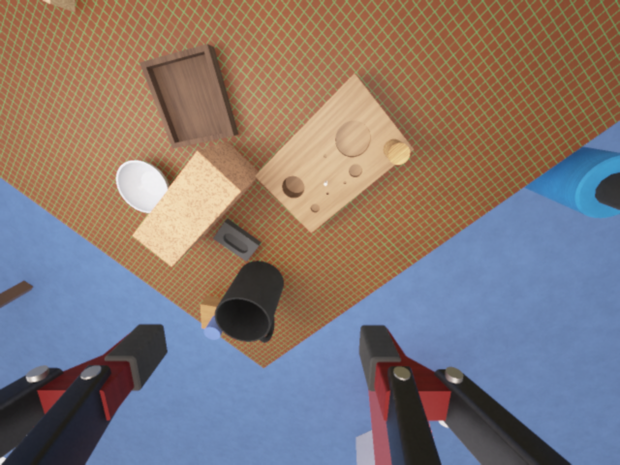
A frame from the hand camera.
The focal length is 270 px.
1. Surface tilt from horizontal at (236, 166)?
approx. 90°
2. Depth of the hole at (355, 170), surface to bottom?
approx. 1 cm
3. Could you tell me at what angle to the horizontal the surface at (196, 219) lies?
approx. 0°
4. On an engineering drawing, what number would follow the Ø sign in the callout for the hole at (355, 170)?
approx. 2 cm
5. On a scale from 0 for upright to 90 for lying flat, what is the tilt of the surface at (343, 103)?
approx. 90°
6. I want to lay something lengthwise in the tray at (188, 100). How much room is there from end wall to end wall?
approx. 10 cm
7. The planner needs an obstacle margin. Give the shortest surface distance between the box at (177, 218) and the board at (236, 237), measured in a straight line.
approx. 1 cm
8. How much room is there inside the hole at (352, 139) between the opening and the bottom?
approx. 1 cm
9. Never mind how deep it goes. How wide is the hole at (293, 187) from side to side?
approx. 3 cm
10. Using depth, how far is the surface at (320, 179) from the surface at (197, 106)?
approx. 21 cm
